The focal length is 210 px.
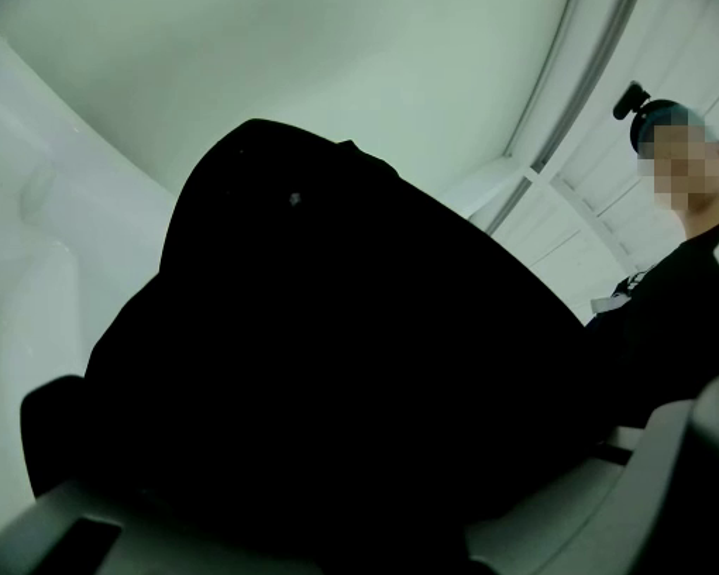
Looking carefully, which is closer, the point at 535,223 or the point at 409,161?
the point at 409,161

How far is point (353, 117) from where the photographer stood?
47.9 centimetres

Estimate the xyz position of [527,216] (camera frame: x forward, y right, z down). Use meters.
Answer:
(1.699, 1.632, -0.696)

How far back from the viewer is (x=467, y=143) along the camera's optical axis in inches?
35.38

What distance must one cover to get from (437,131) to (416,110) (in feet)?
0.648

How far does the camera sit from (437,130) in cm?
71.4

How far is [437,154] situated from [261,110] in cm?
80.2

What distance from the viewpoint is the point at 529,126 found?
3.178 ft

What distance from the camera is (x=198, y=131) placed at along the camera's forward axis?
0.286 meters

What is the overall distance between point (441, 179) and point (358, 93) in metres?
0.804

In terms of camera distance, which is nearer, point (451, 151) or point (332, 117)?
point (332, 117)

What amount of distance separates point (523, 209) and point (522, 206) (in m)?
0.035

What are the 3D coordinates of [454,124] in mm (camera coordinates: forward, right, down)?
(733, 402, -693)

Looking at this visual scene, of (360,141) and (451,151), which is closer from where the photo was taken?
(360,141)

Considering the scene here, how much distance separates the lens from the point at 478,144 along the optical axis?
96.9cm

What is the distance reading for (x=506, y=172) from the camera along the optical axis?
4.046 ft

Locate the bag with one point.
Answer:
[374,409]

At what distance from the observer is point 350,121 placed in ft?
1.595
